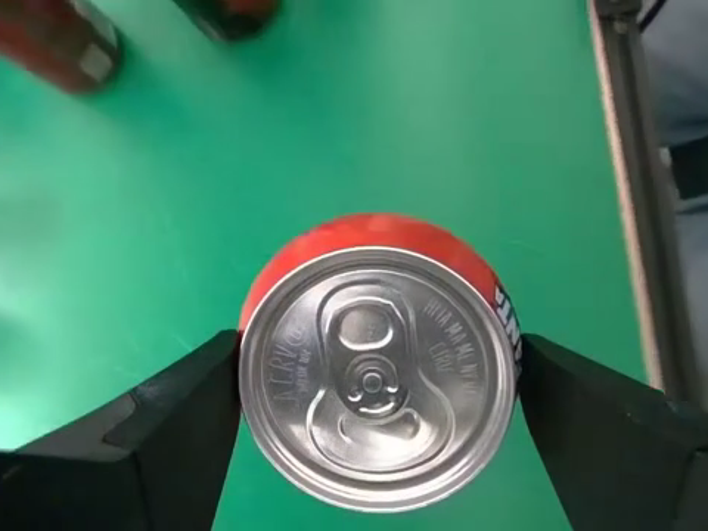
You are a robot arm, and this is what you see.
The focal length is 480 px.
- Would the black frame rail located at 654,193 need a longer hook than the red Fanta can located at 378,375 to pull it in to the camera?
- Yes
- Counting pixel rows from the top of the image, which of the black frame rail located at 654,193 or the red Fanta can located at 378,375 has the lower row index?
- The black frame rail
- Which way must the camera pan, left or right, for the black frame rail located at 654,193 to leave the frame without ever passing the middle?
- Left
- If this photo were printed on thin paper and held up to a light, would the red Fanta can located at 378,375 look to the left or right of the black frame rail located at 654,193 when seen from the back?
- Right
